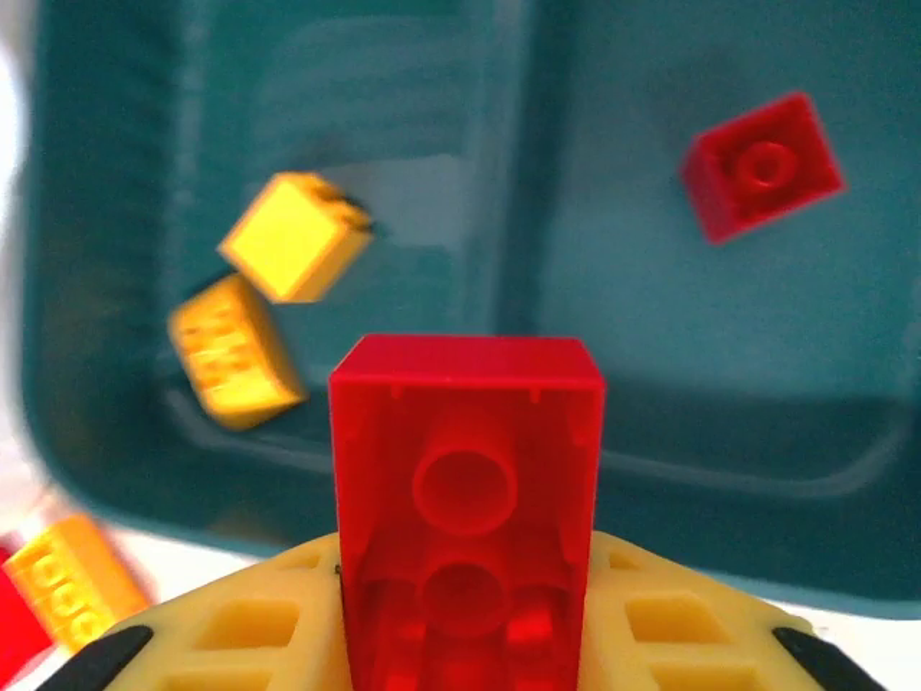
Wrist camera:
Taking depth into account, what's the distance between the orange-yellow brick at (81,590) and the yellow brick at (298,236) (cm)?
around 19.6 cm
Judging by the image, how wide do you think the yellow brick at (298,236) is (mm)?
around 43 mm
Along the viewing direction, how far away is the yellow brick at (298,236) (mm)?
around 212 mm
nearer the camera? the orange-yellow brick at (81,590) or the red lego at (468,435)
the red lego
